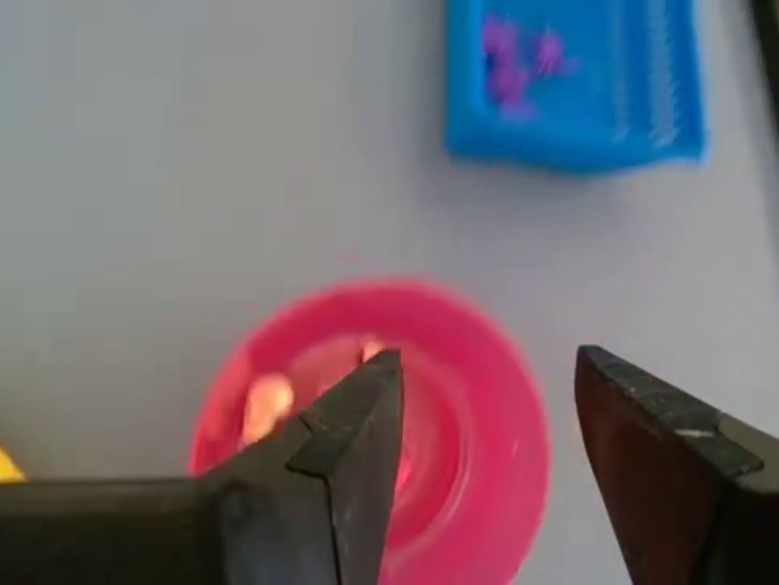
The round pink bowl at column 469, row 498 is located 12.3 cm from the end effector's fingertips.
